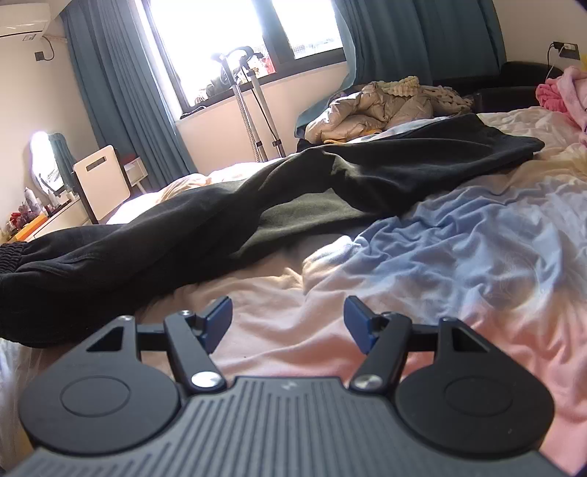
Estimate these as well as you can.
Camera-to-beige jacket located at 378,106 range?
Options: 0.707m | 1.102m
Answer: 1.102m
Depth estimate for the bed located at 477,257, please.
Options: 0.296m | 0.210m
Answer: 0.210m
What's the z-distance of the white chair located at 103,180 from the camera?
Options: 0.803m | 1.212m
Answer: 1.212m
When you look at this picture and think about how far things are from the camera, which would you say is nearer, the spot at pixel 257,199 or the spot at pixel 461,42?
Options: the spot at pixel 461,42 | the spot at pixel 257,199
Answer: the spot at pixel 257,199
